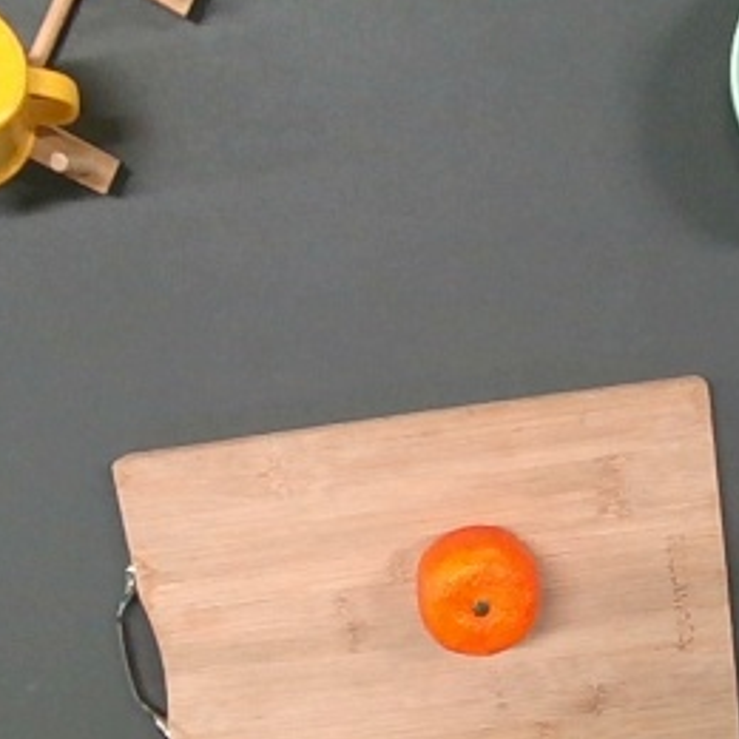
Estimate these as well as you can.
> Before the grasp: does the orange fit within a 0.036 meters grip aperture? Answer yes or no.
No
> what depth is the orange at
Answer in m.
0.564 meters
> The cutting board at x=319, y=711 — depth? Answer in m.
0.638 meters
